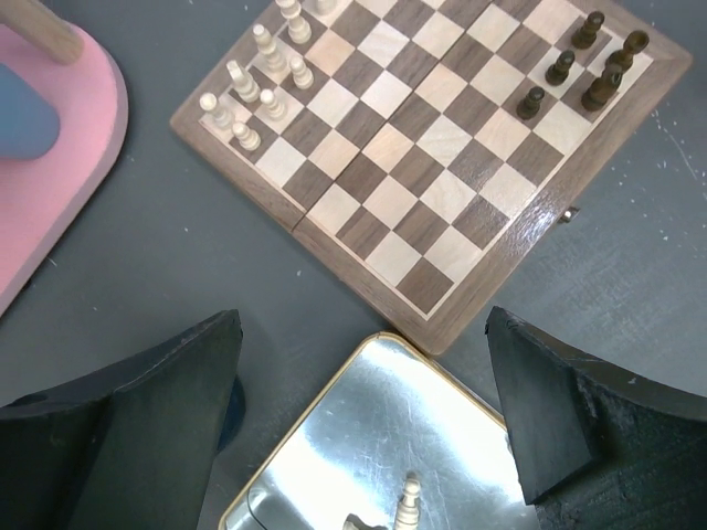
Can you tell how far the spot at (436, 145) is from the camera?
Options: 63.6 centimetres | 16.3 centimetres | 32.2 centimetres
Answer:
32.2 centimetres
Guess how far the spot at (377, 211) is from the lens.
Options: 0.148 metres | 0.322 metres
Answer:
0.322 metres
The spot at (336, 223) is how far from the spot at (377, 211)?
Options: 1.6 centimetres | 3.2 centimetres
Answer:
3.2 centimetres
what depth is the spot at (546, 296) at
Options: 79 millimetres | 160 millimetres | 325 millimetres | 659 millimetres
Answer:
325 millimetres
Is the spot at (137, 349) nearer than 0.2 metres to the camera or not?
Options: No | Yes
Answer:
No
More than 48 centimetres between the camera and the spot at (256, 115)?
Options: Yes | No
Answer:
No
